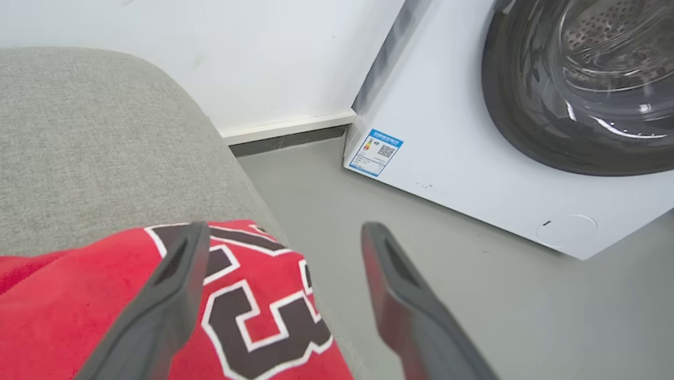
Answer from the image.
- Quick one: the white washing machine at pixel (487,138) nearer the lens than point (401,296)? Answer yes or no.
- no
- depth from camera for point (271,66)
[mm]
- 638 mm
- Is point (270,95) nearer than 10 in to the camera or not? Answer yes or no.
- no
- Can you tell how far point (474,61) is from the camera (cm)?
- 66.0 cm
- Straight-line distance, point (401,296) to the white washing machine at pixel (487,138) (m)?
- 0.722 m
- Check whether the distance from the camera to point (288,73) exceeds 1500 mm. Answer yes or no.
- no
